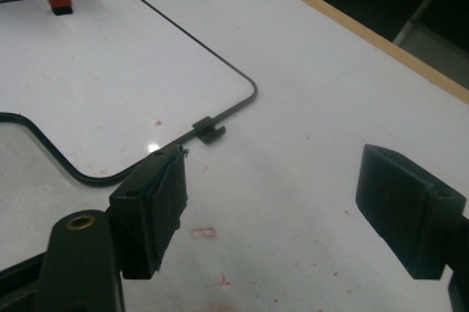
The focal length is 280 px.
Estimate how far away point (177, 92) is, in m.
0.222
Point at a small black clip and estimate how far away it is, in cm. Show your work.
Pixel: (209, 133)
Edge pixels: (202, 120), (215, 139)
Size in pixels = √((215 − 202)² + (139 − 120)²) = 23 px
Actual size ≈ 1.7 cm
Distance = focal length × actual size / size in pixels = 280 × 1.7 / 23 = 20.7 cm
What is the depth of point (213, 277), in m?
0.148
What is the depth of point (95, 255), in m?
0.055
